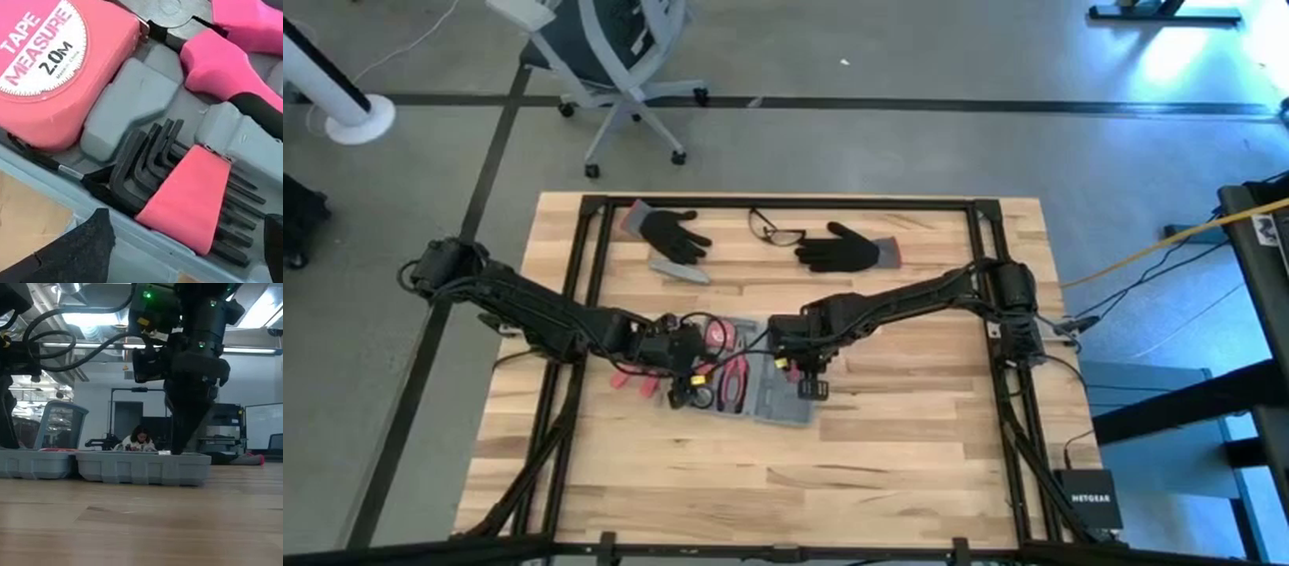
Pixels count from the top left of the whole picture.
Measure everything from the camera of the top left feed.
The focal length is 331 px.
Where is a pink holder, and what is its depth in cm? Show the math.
Pixel: (176, 186)
Edges: (171, 236), (214, 154)
Span in pixels = √((214 − 171)² + (236 − 154)²) = 93 px
Real span ≈ 3.3 cm
Depth = focal length × real span / span in pixels = 331 × 3.3 / 93 = 11.7 cm
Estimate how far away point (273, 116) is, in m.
0.120
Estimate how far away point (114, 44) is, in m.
0.112
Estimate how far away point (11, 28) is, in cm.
10.7
